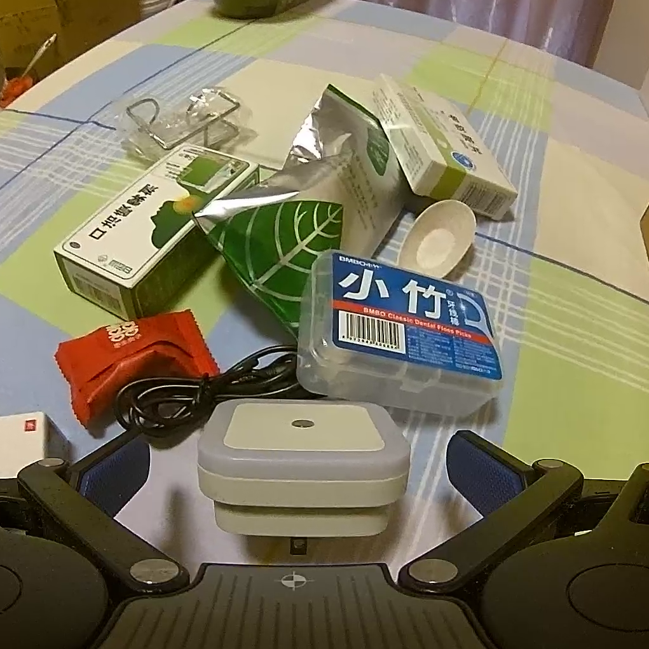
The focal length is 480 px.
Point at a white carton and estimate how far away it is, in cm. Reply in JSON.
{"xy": [444, 160], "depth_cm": 25.0}
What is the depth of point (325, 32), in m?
0.477
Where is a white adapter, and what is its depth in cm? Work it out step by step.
Position in the image: (281, 467)
Edges: (198, 466), (407, 470)
Size in pixels = √((407 - 198)² + (470 - 466)²) = 209 px
Physical size ≈ 5.8 cm
Distance from the camera = focal length × physical size / size in pixels = 480 × 5.8 / 209 = 13.3 cm
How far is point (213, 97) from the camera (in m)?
0.314
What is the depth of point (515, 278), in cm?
25.2
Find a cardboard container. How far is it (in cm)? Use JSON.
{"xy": [88, 2], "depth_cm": 92.7}
